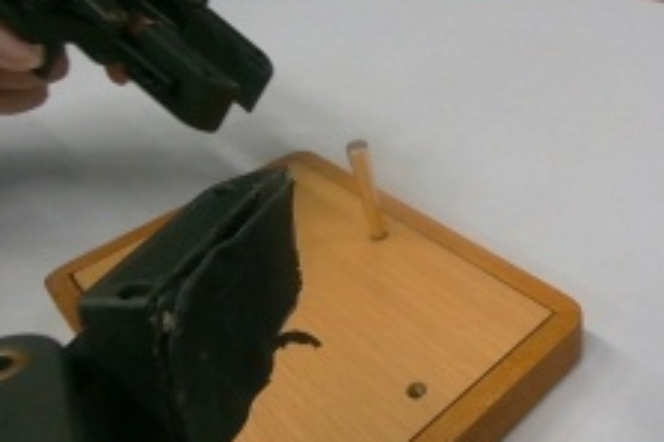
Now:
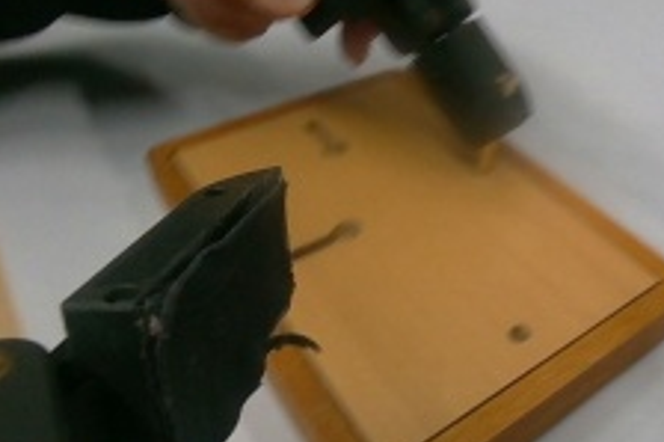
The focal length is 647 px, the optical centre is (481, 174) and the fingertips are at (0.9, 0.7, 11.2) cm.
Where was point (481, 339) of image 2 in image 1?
[377, 403]
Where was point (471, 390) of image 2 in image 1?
out of view
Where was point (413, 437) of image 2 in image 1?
out of view
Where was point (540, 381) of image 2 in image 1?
[437, 434]
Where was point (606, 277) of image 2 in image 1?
[500, 319]
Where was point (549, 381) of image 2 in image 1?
[445, 433]
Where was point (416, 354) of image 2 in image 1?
[314, 430]
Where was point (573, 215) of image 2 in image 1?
[467, 263]
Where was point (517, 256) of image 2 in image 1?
[412, 314]
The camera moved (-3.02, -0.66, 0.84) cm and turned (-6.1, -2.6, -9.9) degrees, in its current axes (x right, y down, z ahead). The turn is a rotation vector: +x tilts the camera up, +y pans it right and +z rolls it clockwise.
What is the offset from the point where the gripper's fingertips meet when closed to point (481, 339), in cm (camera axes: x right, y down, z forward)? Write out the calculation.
In image 1: (377, 403)
Lens distortion: small
Corrected for the turn = (377, 403) rotated by (6.1, 2.6, 9.9) degrees = (379, 309)
Disparity in x = 379 − 481 = -102 px
Pixels from centre = 379 − 481 = -102 px
Depth = (focal length × move right − pixels from centre × move ahead) / disparity = (647 × (-3.02) − (-102) × 0.84) / (-102) = (-1953.94 − (-85.68)) / (-102) = -1868.26 / (-102) = 18.3 cm
Right of the camera = (x − centre x) × depth / focal length = (481 − 481) × 18.3 / 647 = 0.0 cm
Down from the camera = (y − centre y) × depth / focal length = (339 − 174) × 18.3 / 647 = 4.7 cm
From the fingertips = (right, down, depth) − fingertips = (0.0, 4.7, 18.3) − (0.9, 0.7, 11.2) = (-0.9, 4.0, 7.1) cm
Between the fingers? no
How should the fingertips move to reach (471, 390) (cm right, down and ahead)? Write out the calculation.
In image 1: out of view, so can't triangulate
Estimated depth ≈ 17.1 cm
Right of the camera = (x − centre x) × depth / focal length = (471 − 481) × 17.1 / 647 = -0.3 cm
Down from the camera = (y − centre y) × depth / focal length = (390 − 174) × 17.1 / 647 = 5.7 cm
From the fingertips = (right, down, depth) − fingertips = (-0.3, 5.7, 17.1) − (0.9, 0.7, 11.2) = (-1.2, 5.0, 5.9) cm
Between the fingers? no
